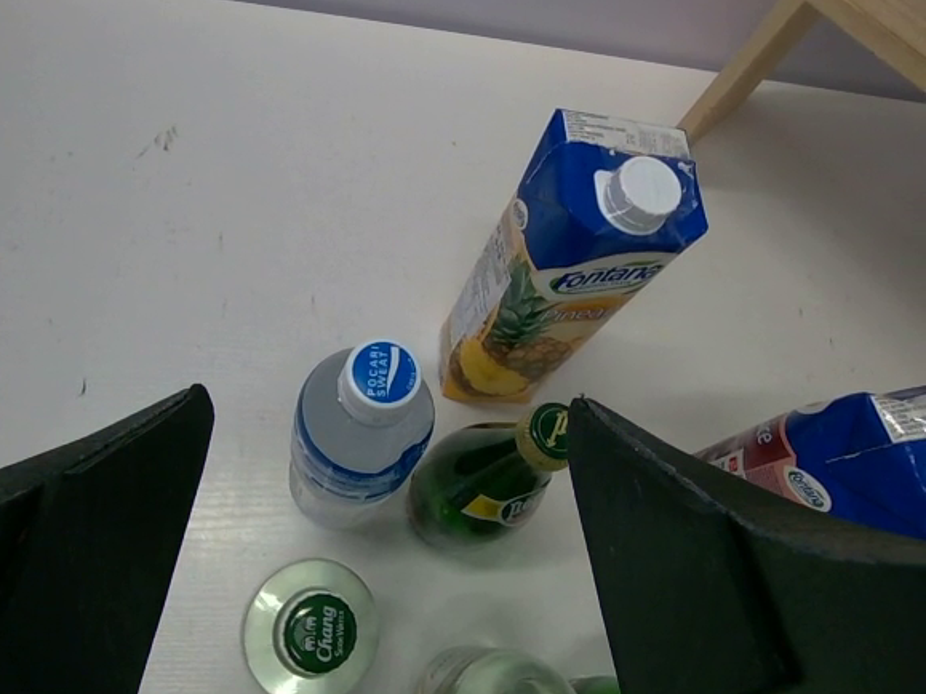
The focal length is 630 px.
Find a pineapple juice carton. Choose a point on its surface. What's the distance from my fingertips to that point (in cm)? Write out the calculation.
Where the fingertips would meet: at (387, 408), depth ≈ 14.9 cm
Pineapple juice carton: at (574, 258), depth ≈ 28.4 cm
Ahead = object depth − fingertip depth = 28.4 − 14.9 = 13.5 cm
Right of the fingertips ≈ 8.0 cm
Down from the fingertips ≈ -5.2 cm
Total distance = √(ahead² + right² + down²) = √(13.5² + 8.0² + (-5.2)²) = 16.5 cm
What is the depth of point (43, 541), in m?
0.084
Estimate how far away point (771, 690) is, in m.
0.068
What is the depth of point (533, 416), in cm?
26.4
